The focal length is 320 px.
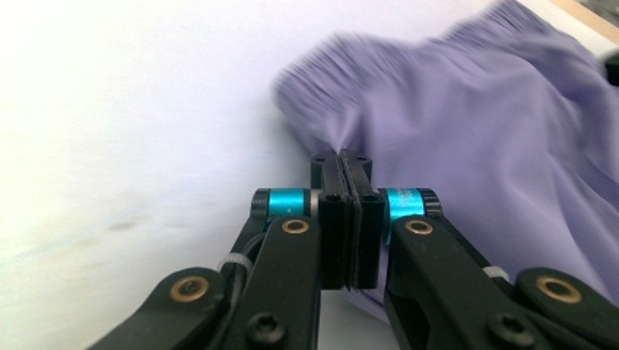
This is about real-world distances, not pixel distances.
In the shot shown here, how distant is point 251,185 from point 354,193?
65 millimetres

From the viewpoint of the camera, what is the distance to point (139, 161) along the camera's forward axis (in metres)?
0.137

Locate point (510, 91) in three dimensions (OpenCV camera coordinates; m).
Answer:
(0.125, -0.052, 0.196)

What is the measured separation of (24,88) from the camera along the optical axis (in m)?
0.146

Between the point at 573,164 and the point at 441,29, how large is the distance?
0.135 m

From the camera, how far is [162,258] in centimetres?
11.7

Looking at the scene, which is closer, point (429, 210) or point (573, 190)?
point (429, 210)

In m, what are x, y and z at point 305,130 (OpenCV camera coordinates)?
(-0.002, -0.021, 0.150)

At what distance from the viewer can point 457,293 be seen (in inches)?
2.17

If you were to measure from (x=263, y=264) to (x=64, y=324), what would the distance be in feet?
0.278

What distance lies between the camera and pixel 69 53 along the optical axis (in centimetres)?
16.3

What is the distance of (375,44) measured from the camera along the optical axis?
7.62 inches

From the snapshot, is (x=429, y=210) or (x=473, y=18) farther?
(x=473, y=18)

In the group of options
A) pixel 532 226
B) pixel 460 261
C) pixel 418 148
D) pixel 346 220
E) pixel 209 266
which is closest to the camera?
pixel 460 261

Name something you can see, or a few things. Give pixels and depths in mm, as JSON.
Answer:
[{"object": "lilac cloth", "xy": [467, 123], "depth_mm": 180}]

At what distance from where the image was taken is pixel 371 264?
0.280 feet

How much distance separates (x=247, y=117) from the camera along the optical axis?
0.531 feet

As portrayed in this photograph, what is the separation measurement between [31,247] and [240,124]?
3.70 inches
